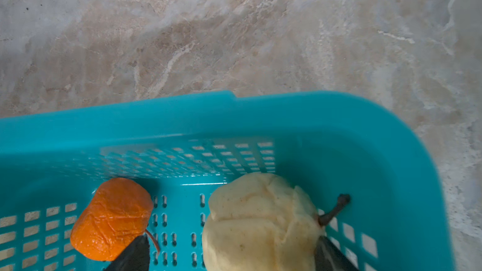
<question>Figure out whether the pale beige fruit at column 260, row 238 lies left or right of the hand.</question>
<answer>right</answer>
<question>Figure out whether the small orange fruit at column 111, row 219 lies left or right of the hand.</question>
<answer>left</answer>
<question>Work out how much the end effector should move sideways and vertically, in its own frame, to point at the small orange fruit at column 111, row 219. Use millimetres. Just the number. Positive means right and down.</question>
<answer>-84, 33</answer>
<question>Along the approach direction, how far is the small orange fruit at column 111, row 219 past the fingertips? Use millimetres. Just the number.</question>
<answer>42</answer>
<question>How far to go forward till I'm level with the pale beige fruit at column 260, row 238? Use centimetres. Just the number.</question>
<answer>0.6</answer>
